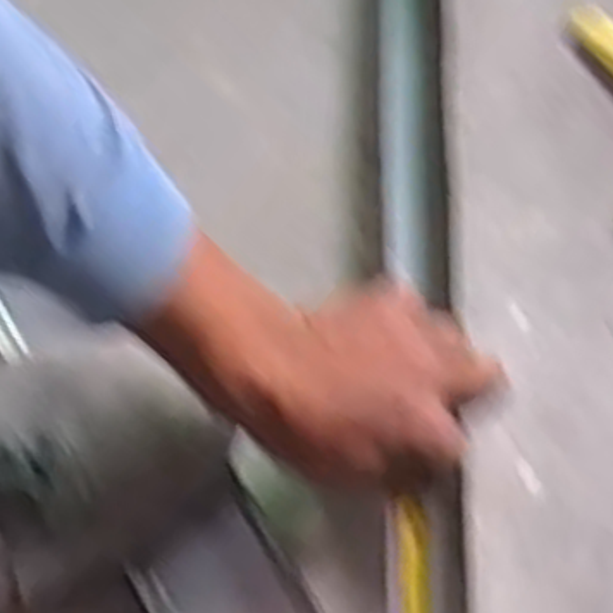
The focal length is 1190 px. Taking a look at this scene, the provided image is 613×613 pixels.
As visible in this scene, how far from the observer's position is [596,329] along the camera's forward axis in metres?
0.704

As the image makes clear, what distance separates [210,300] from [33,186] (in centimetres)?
10.8

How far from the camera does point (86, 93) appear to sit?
0.505 meters

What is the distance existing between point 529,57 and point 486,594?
34.7 cm

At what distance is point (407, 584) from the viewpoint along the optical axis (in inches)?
25.00

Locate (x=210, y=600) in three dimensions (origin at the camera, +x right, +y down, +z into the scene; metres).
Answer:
(-0.052, 0.164, 0.679)

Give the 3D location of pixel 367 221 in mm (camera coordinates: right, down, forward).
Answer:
(38, -53, 736)

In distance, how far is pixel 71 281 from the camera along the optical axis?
51.7 centimetres

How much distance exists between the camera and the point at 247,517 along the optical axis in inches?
26.91

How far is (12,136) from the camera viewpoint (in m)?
0.482

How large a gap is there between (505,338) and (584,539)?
12.8 cm

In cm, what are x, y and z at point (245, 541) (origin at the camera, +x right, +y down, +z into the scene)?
(-3.3, 13.2, 68.1)

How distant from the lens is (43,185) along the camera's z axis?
1.607 feet

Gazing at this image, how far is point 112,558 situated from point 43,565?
0.148 ft

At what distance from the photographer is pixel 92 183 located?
496 mm

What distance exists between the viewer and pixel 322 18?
80.8cm

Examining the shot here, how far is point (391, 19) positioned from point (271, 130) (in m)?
0.108
